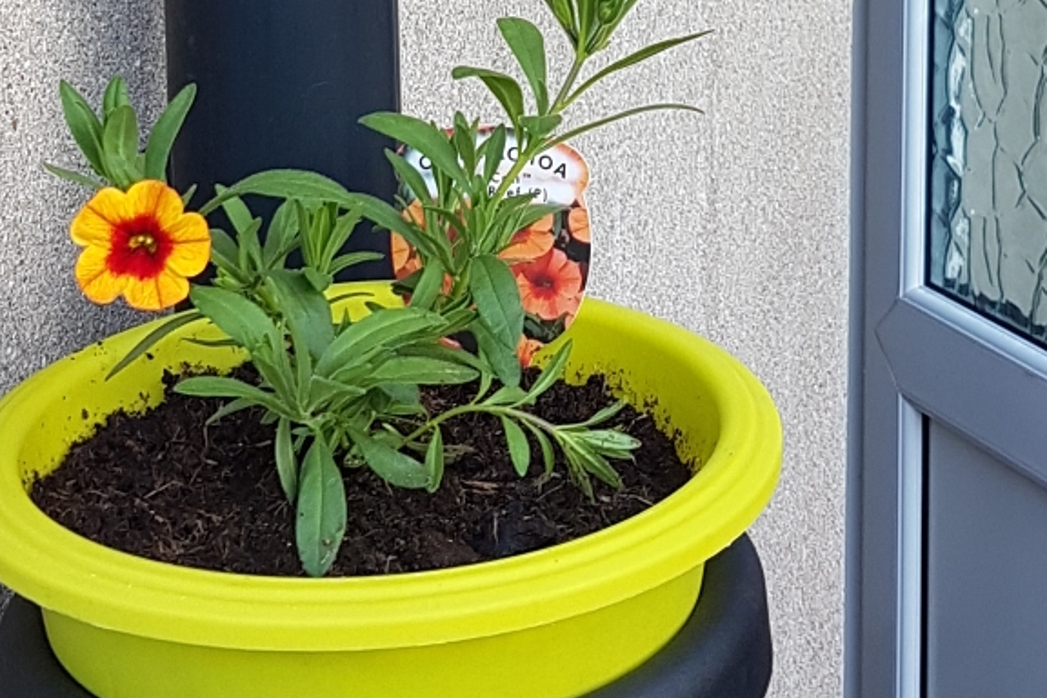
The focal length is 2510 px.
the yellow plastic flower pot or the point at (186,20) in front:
The yellow plastic flower pot
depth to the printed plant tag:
81.9 centimeters
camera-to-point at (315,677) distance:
70.8 centimeters
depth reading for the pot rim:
69.1 centimeters
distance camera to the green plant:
80.5 centimeters
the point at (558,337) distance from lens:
85.9 centimeters
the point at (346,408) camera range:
78.5 centimeters
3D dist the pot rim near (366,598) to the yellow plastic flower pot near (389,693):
3.5 centimeters
